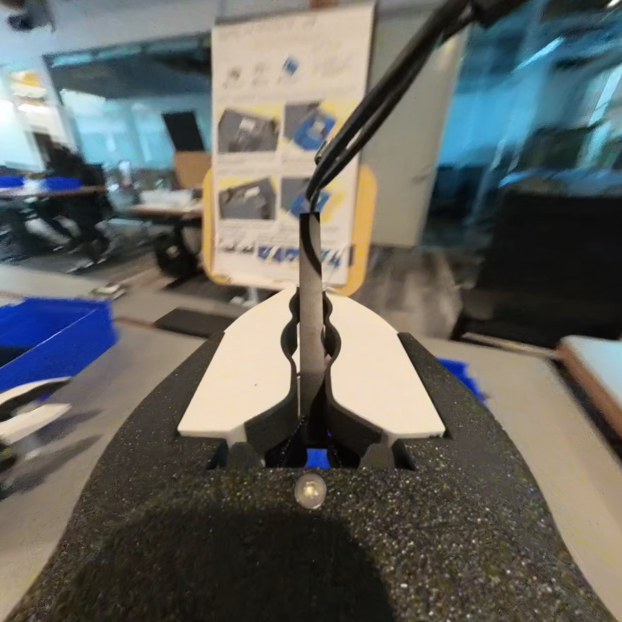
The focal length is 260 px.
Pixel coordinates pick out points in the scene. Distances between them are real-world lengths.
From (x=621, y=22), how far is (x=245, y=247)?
195.83 inches

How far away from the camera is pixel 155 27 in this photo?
333.9 centimetres

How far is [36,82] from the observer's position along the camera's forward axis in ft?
14.028

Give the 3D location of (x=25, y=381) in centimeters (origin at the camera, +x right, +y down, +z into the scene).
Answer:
(-47.3, 11.7, 43.3)

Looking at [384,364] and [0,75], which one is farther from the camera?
[0,75]

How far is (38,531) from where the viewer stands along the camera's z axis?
1.002ft

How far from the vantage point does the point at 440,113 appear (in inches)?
117.00

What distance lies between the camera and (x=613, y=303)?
0.857 m

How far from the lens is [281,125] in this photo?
46.5cm

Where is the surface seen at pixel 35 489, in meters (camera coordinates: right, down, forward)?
(-0.363, 0.235, 0.343)

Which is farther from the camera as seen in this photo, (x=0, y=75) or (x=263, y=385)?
(x=0, y=75)

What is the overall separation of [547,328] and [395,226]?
3037mm

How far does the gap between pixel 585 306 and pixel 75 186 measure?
4066 mm

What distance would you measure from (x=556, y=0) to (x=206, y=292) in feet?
14.500

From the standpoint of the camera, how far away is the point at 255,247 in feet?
1.714

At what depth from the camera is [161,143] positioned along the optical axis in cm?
417.3
